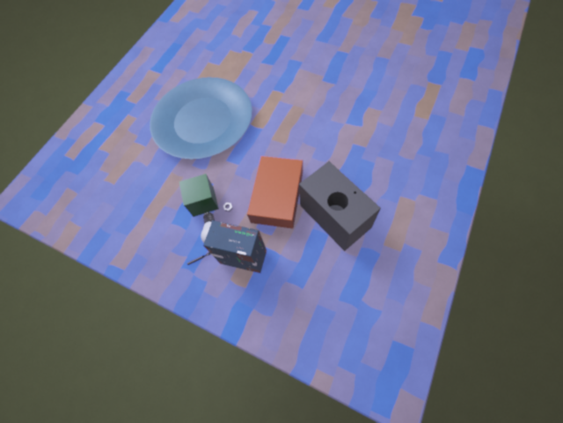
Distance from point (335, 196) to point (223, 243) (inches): 6.7 inches
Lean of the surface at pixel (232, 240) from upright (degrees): 90°
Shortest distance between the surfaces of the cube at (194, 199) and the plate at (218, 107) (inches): 2.1 inches
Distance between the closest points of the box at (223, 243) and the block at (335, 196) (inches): 3.5 inches
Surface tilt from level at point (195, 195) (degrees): 0°
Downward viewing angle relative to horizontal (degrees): 65°
